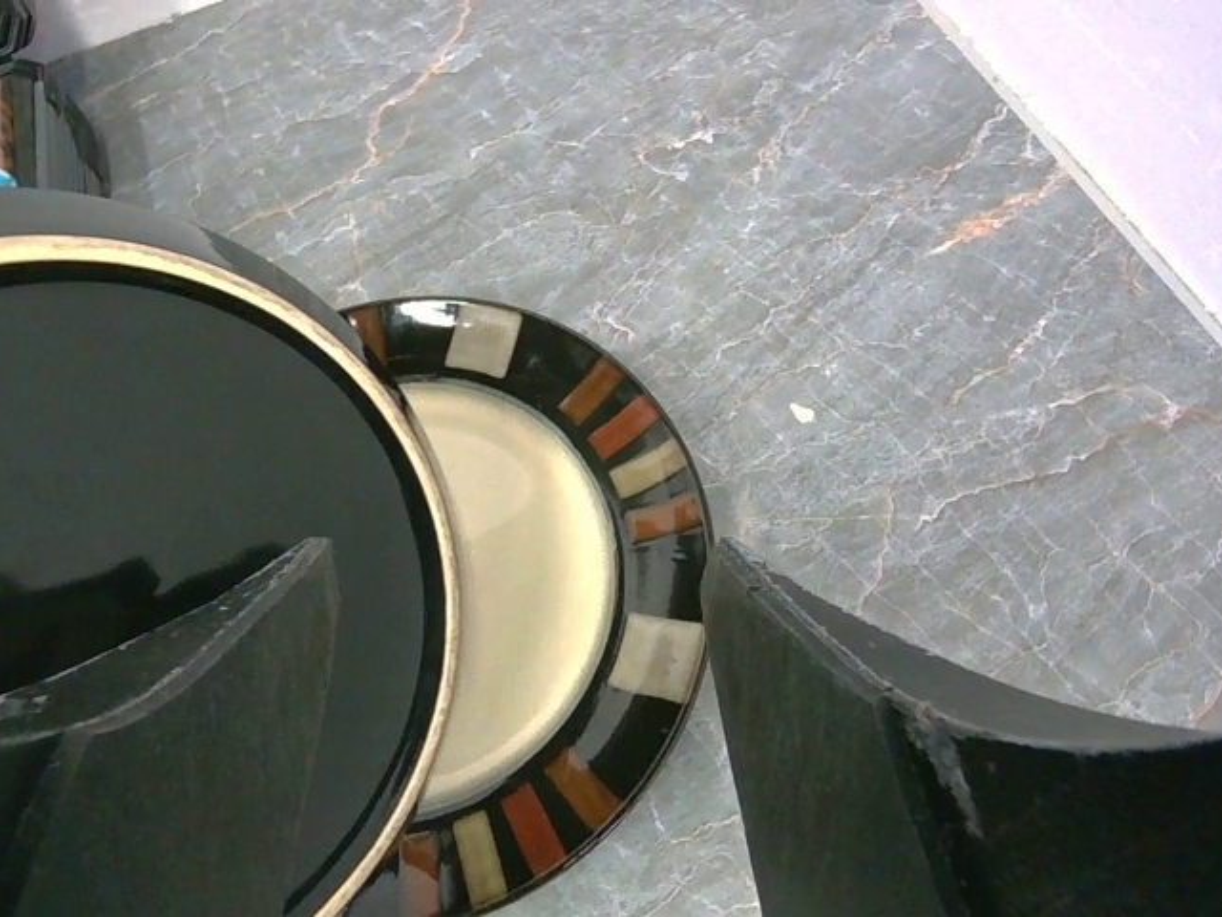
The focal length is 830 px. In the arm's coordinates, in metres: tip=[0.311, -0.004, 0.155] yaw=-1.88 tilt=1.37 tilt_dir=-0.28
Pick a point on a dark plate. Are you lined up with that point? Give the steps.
Dark plate: at (480, 854)
Spot straight below the gripper: (590, 699)
Error right in the picture ≈ -0.034 m
Error up in the picture ≈ -0.045 m
Picture right, in the arm's axes = (cos(yaw), sin(yaw)) = (cos(-1.88), sin(-1.88)) = (-0.304, -0.953)
Picture up, in the arm's axes = (-sin(yaw), cos(yaw)) = (0.953, -0.304)
Move = error right × picture right + error up × picture up = -0.034 × (-0.304, -0.953) + (-0.045) × (0.953, -0.304) = (-0.033, 0.046) m
Target = tip + move = (0.311, -0.004) + (-0.033, 0.046) = (0.278, 0.042) m
Distance to move = √((-0.033)² + 0.046²) = 0.057 m
Lined up (within 0.02 m)? 0.057 ≥ 0.02, so no
